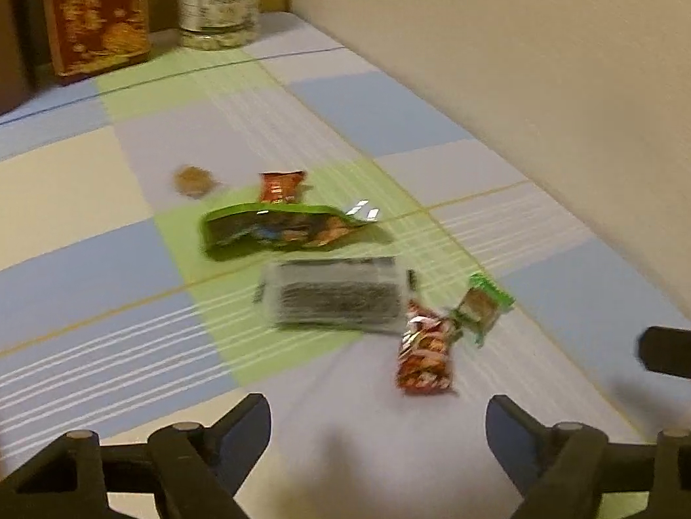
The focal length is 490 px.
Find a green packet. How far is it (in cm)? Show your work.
Location: (300, 225)
Opposite edges: (201, 226), (367, 223)
Span in pixels = sqrt((367 - 201)**2 + (226 - 223)**2) = 166 px
Real span ~ 10.1 cm
Distance from the camera = focal length * real span / span in pixels = 490 * 10.1 / 166 = 29.8 cm
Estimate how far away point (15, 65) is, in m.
0.360
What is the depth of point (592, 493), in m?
0.075
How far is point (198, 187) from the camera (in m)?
0.326
